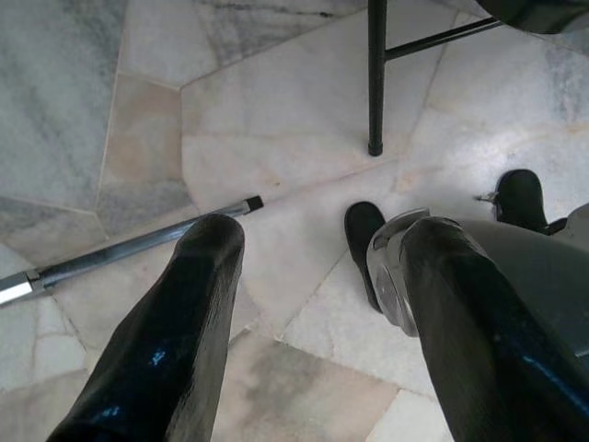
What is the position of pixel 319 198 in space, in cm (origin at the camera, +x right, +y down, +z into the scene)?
(4.0, -3.9, 58.4)

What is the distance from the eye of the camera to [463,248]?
7.9cm

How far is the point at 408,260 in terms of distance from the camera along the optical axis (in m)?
0.098

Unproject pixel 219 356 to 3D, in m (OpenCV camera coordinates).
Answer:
(-0.016, 0.028, 0.077)

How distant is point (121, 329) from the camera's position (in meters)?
0.062

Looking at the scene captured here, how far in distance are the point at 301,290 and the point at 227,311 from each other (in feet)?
1.663

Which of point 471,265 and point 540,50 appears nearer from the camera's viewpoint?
point 471,265

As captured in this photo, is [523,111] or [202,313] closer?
[202,313]

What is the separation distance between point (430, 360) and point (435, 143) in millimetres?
546

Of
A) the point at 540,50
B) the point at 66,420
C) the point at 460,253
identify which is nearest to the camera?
the point at 66,420

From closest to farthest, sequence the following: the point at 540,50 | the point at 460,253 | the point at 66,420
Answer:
the point at 66,420 < the point at 460,253 < the point at 540,50

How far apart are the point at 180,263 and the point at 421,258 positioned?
0.055 meters

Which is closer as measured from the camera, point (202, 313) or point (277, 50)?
point (202, 313)

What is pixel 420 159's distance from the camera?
576 mm

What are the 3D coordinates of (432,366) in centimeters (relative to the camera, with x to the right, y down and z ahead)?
(3.2, 3.3, 8.5)

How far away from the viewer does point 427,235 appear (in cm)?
9.1

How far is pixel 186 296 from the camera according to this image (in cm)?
6.2

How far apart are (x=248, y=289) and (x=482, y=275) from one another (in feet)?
1.755

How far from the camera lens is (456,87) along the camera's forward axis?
1.847 ft

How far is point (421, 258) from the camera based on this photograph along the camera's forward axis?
0.089m

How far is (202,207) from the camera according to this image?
22.81 inches

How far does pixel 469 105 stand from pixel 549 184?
0.175 meters

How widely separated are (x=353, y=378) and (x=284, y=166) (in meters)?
0.349
